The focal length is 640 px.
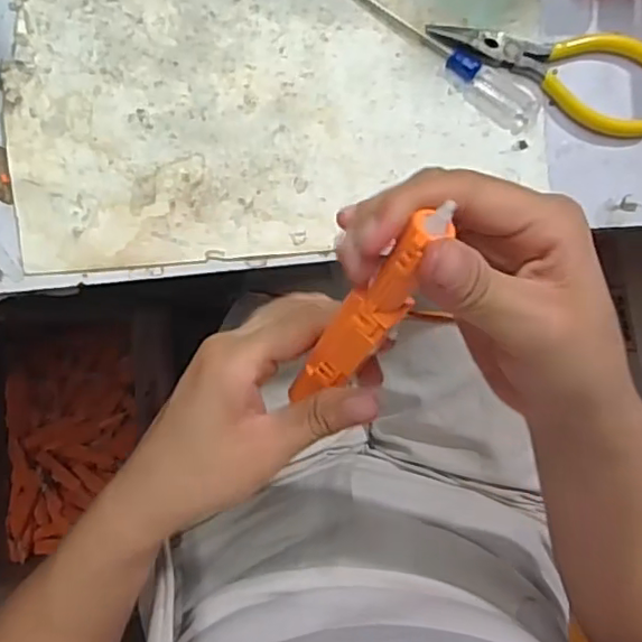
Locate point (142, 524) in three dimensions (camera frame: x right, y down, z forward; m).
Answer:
(-0.076, 0.087, 0.265)

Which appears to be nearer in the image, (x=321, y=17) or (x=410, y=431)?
(x=321, y=17)

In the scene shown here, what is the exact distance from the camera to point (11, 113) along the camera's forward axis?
1.047 ft

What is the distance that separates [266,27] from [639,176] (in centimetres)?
21.4

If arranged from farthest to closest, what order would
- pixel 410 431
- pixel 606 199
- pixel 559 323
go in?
1. pixel 410 431
2. pixel 606 199
3. pixel 559 323

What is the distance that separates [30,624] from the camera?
11.62 inches

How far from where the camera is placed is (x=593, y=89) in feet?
1.19

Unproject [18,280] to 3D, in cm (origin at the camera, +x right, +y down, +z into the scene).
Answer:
(-15.4, -2.0, 32.2)

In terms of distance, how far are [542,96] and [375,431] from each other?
237 mm

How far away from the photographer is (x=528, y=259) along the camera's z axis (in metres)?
0.22

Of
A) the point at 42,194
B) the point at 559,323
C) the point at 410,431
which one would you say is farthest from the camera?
the point at 410,431

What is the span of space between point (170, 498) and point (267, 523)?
0.16 meters

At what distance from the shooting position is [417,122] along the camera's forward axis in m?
0.35

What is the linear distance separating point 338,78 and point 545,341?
0.20 metres

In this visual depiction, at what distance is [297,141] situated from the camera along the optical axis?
34.1 cm

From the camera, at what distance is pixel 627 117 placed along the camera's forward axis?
364 mm

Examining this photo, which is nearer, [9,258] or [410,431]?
[9,258]

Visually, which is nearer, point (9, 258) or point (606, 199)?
point (9, 258)

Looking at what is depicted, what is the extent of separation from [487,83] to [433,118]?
0.103 ft

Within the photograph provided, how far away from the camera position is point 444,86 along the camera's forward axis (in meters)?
0.35

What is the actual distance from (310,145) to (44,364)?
69.9cm

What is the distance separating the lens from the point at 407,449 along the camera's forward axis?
0.45 meters

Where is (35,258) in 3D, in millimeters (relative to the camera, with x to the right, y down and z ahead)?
(-145, -31, 323)
